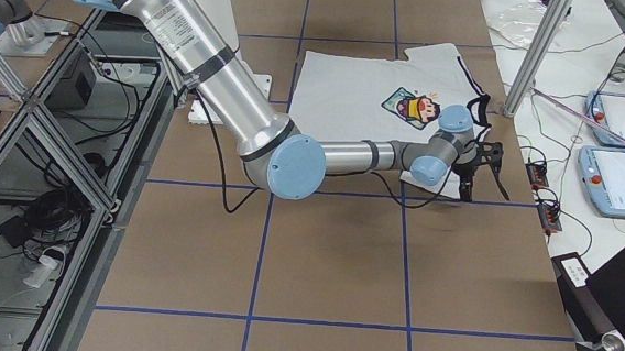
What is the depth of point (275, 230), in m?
1.166
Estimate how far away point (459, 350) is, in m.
0.978
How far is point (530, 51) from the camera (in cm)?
123.4
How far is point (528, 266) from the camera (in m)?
1.102
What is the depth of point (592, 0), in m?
2.095
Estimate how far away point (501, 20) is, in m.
1.961
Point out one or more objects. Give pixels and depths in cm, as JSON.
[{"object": "aluminium side frame rack", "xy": [56, 153], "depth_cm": 172.9}]
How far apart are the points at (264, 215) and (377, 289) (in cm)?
39.4
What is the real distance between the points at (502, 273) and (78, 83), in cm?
255.5
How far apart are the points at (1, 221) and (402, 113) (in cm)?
201.5
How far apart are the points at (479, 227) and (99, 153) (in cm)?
207.5
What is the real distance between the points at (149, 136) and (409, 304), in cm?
211.0
